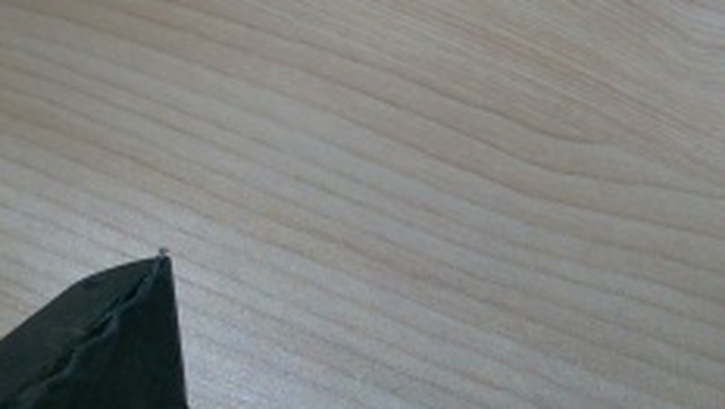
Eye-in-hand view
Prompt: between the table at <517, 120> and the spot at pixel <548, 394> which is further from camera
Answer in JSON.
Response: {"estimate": "table at <517, 120>"}

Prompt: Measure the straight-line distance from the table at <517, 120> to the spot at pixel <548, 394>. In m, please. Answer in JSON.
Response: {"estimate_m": 0.067}

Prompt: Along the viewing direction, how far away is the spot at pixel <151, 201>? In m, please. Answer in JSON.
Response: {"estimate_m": 0.146}

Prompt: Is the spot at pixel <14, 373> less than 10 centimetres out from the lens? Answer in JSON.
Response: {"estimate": true}

